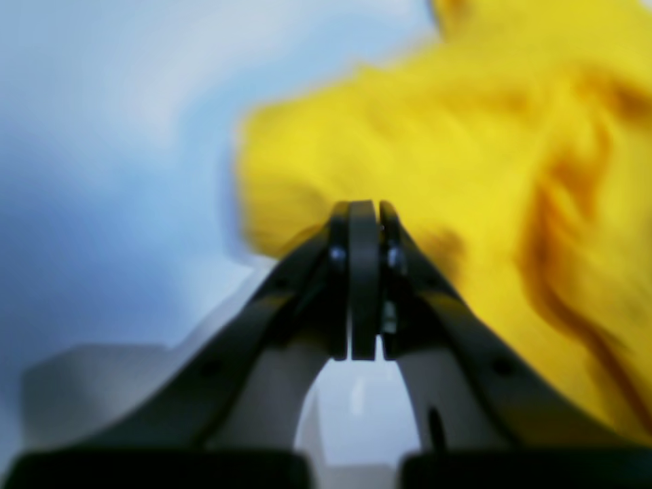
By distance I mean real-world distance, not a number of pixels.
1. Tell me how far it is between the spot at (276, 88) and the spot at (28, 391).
15.9 centimeters.
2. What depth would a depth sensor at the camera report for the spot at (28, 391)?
15.2 centimeters.
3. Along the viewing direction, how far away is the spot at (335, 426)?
16.3 centimeters.
